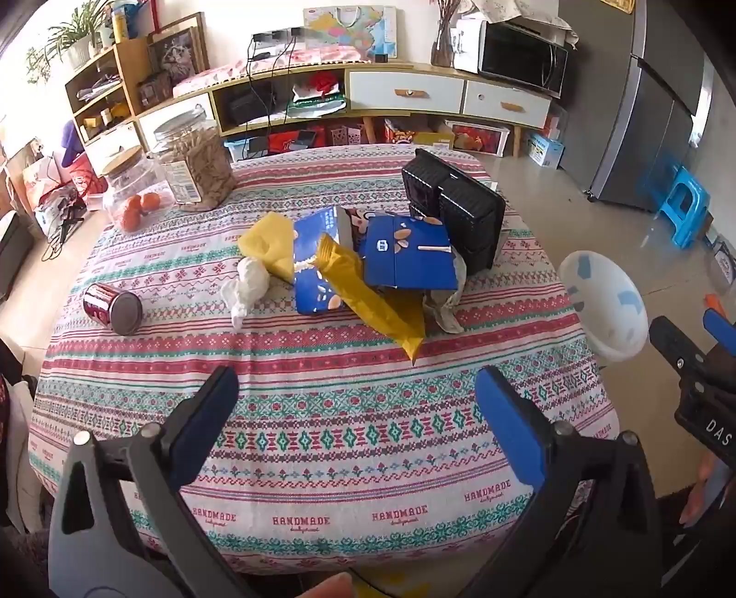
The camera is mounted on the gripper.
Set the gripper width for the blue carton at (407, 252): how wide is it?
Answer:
7.1 centimetres
